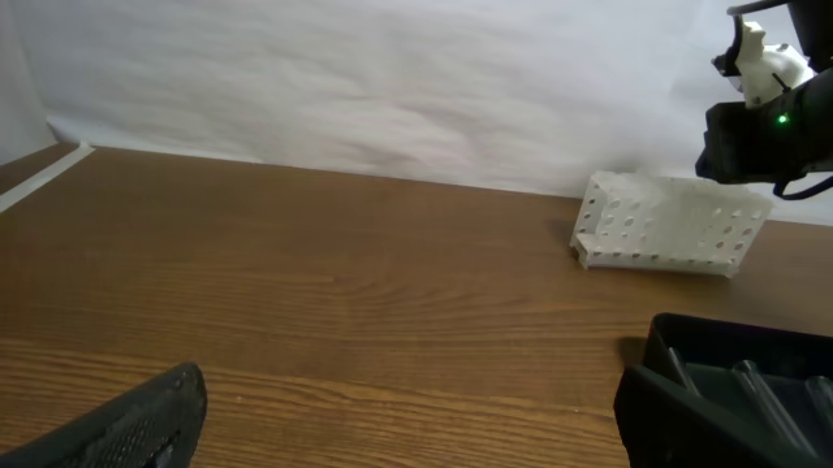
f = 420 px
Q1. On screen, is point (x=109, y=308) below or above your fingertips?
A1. above

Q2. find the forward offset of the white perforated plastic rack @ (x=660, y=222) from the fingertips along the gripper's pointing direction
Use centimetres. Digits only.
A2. 33.8

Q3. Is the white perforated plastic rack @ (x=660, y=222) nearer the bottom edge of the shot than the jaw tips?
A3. no

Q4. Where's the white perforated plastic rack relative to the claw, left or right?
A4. right

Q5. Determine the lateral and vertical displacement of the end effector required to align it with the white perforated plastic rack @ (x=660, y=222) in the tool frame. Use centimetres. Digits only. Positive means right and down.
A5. [25.6, 11.0]

